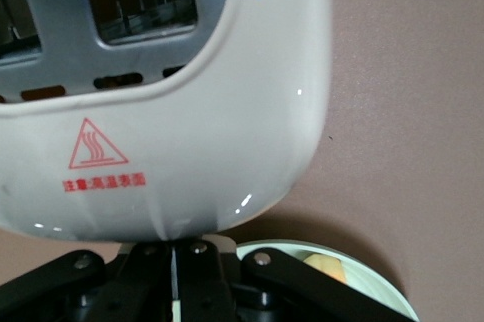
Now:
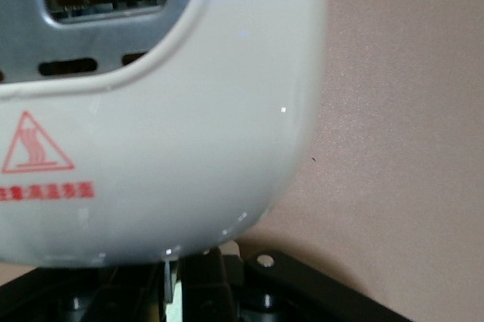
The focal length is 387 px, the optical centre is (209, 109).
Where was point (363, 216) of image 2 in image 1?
[380, 188]
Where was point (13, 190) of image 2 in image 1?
[79, 182]
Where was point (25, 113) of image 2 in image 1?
[86, 119]
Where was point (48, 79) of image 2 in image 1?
[103, 91]
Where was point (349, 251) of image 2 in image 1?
[368, 221]
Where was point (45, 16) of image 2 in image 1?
[97, 40]
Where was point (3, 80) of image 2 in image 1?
[65, 93]
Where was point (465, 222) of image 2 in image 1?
[478, 190]
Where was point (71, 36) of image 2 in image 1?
[120, 55]
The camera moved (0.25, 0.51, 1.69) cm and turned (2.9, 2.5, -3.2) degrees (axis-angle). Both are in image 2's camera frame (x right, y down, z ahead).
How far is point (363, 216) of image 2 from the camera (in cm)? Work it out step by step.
In image 1: (380, 188)
Lens distortion: small
Without the rotation = (380, 188) rotated by (-2.9, -2.5, 3.2) degrees = (357, 216)
Disparity in x = 357 - 363 = -6 px, too small to triangulate
Estimated depth ~ 25.0 cm
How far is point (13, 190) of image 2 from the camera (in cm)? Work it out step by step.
In image 1: (79, 182)
Lens distortion: small
Without the rotation = (79, 182) rotated by (-2.9, -2.5, 3.2) degrees = (54, 196)
Disparity in x = 54 - 13 = 41 px
Pixels from centre = 54 - 209 = -155 px
Depth = (focal length * move right - pixels from centre * move ahead) / disparity = (387 * 0.25 - (-155) * 1.69) / 41 = (96.75 - (-261.95)) / 41 = 358.7 / 41 = 8.7 cm
